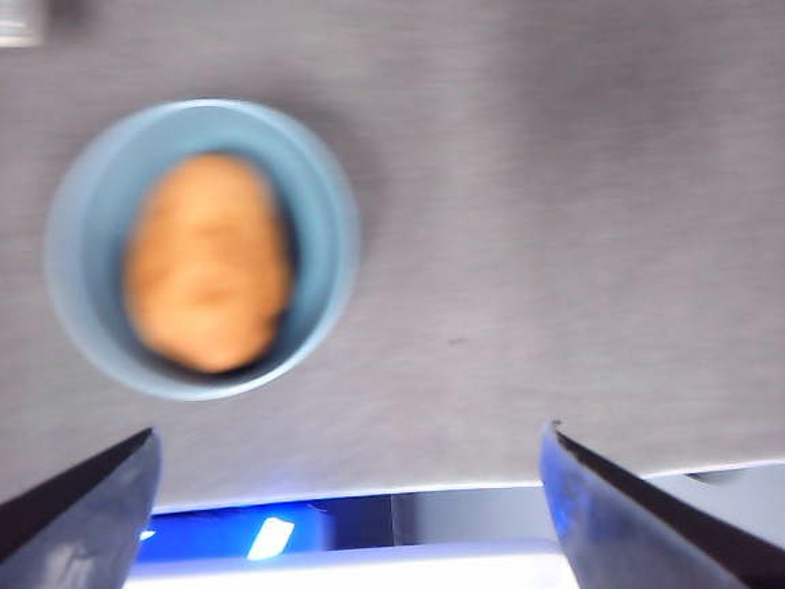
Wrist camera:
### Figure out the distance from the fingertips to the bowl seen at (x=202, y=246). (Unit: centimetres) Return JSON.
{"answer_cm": 13.9}

